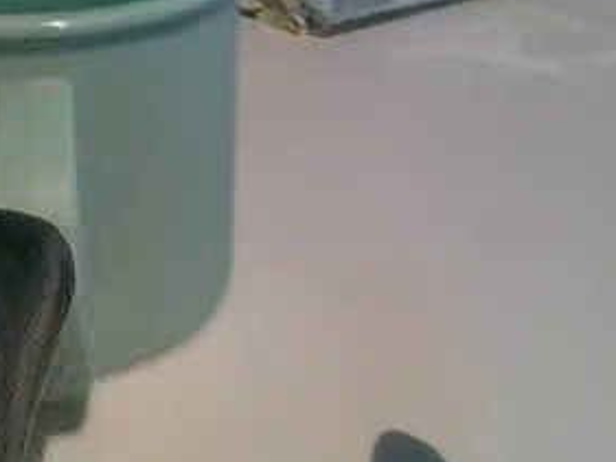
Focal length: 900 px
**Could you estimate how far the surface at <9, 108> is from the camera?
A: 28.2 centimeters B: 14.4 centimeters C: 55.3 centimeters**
B

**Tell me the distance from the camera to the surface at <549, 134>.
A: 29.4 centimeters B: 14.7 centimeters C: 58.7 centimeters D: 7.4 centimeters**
A

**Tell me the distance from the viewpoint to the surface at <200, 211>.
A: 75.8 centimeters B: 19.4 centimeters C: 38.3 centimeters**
B

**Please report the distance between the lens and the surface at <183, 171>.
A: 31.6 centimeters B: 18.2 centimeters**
B

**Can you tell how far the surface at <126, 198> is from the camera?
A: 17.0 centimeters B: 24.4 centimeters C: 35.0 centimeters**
A

